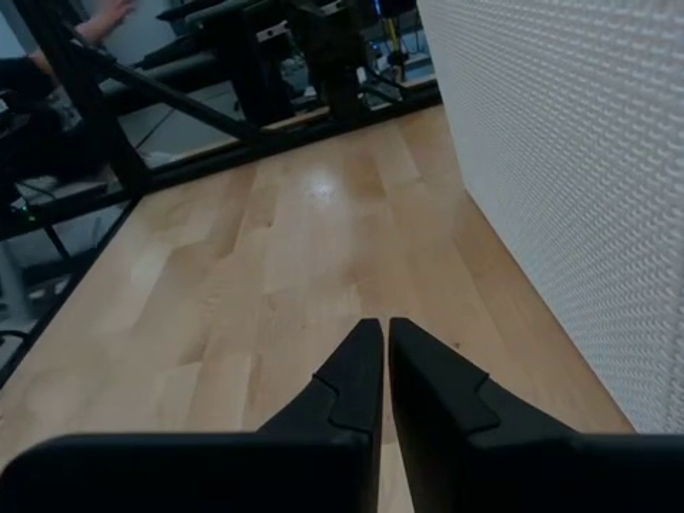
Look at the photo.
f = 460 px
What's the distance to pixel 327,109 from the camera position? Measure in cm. 74.8 centimetres.
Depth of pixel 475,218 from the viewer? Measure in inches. 16.2 inches.
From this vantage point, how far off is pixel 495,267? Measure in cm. 34.8 centimetres.
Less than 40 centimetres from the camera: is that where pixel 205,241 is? No.
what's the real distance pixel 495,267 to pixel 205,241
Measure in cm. 33.1 centimetres.
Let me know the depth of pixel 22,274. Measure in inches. 24.4 inches.
